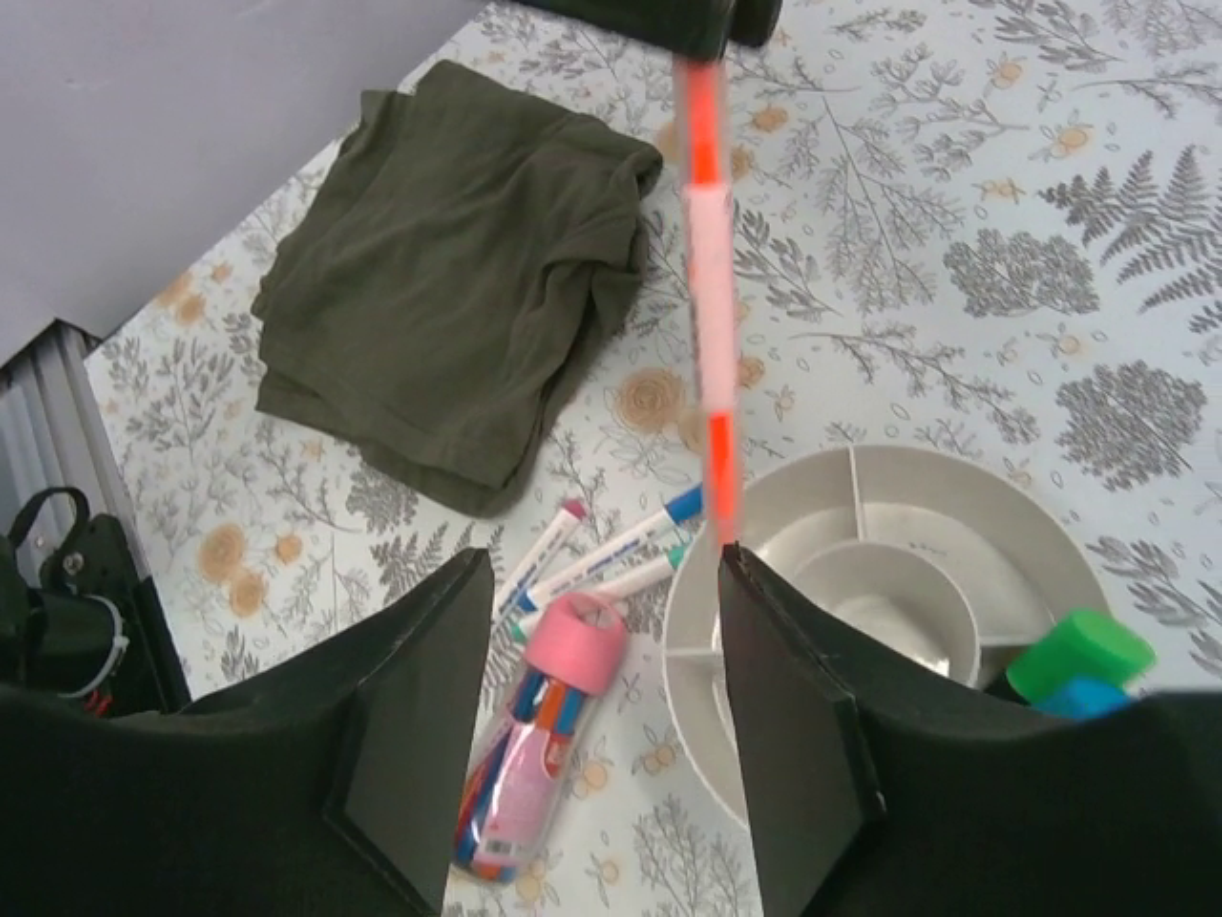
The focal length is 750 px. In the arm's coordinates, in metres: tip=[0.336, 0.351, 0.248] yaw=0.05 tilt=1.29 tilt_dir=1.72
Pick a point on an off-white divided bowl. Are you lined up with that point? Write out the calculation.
Off-white divided bowl: pixel (990, 564)
Going straight down, the gripper lands at: (778, 692)
Offset right in the picture ≈ 0.094 m
Offset up in the picture ≈ 0.042 m
Picture right, in the arm's axes = (cos(yaw), sin(yaw)) = (cos(0.05), sin(0.05)) = (0.999, 0.050)
Picture up, in the arm's axes = (-sin(yaw), cos(yaw)) = (-0.050, 0.999)
Move = offset right × picture right + offset up × picture up = 0.094 × (0.999, 0.050) + 0.042 × (-0.050, 0.999) = (0.092, 0.047) m
Target = tip + move = (0.336, 0.351) + (0.092, 0.047) = (0.428, 0.398) m
Length of the move = √(0.092² + 0.047²) = 0.103 m
Lined up (within 0.02 m)? 0.103 ≥ 0.02, so no
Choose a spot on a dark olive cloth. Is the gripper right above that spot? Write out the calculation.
Dark olive cloth: pixel (447, 291)
Going straight down, the gripper lands at: (778, 692)
Offset right in the picture ≈ -0.174 m
Offset up in the picture ≈ 0.240 m
Picture right, in the arm's axes = (cos(yaw), sin(yaw)) = (cos(0.05), sin(0.05)) = (0.999, 0.050)
Picture up, in the arm's axes = (-sin(yaw), cos(yaw)) = (-0.050, 0.999)
Move = offset right × picture right + offset up × picture up = -0.174 × (0.999, 0.050) + 0.240 × (-0.050, 0.999) = (-0.186, 0.231) m
Target = tip + move = (0.336, 0.351) + (-0.186, 0.231) = (0.150, 0.582) m
Length of the move = √((-0.186)² + 0.231²) = 0.297 m
Lined up (within 0.02 m)? 0.297 ≥ 0.02, so no
